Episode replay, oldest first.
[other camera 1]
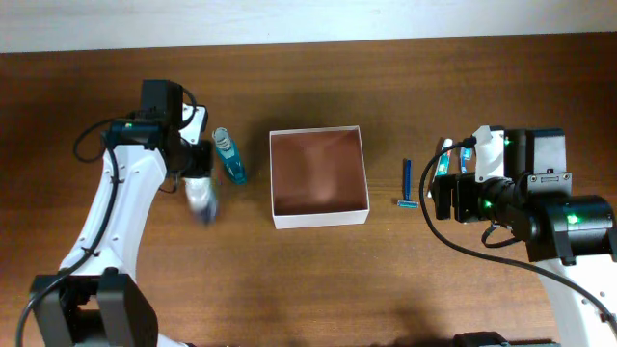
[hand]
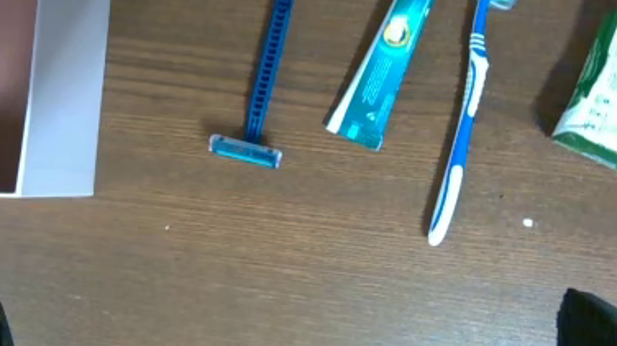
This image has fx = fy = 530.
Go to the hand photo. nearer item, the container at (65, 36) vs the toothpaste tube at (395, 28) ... the container
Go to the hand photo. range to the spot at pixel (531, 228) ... 33.7cm
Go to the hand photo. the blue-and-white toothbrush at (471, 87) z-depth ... 32.9cm
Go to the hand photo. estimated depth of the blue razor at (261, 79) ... 33.3cm
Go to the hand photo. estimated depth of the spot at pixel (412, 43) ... 32.3cm
